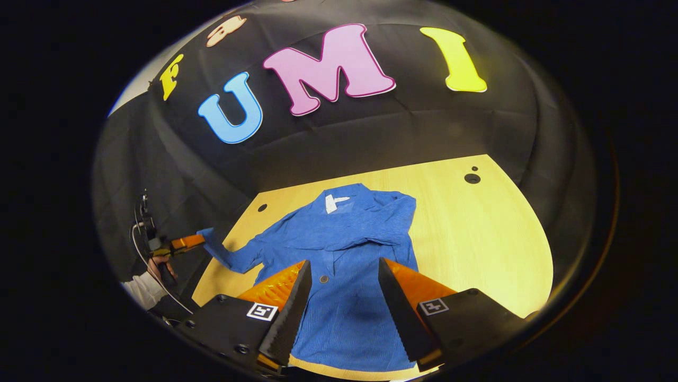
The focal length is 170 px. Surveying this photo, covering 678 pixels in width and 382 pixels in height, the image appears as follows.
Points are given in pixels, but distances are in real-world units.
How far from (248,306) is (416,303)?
0.301 ft

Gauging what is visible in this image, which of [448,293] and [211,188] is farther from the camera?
[211,188]

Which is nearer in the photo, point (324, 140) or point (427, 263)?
point (427, 263)

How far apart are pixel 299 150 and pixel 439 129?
0.520 meters

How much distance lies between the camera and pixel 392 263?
12.9cm

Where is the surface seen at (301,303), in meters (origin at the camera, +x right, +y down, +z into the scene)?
(-0.027, 0.085, 0.094)

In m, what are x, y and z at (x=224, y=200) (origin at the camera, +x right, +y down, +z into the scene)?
(-0.736, 0.041, 0.901)

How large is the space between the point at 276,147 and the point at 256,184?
1.023 feet

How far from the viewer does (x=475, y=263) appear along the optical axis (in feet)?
0.733

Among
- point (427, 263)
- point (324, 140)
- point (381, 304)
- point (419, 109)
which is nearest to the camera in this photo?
point (381, 304)

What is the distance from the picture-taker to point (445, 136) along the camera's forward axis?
1.518ft

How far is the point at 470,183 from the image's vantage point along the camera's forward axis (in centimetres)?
39.7

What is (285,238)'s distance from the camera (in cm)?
51.1

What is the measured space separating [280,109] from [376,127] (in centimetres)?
33.9

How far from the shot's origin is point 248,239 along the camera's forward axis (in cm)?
59.0

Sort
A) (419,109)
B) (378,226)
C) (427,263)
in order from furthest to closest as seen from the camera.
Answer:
(419,109) → (378,226) → (427,263)

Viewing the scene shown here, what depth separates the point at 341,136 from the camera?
551mm

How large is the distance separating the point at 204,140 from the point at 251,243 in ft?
2.080

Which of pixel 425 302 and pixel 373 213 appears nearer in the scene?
pixel 425 302

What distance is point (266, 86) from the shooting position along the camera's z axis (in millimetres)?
431

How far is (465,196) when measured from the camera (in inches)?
14.63

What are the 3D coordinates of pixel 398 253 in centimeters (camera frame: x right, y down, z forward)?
(11.8, 13.4, 30.9)

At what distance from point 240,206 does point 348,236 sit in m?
0.850
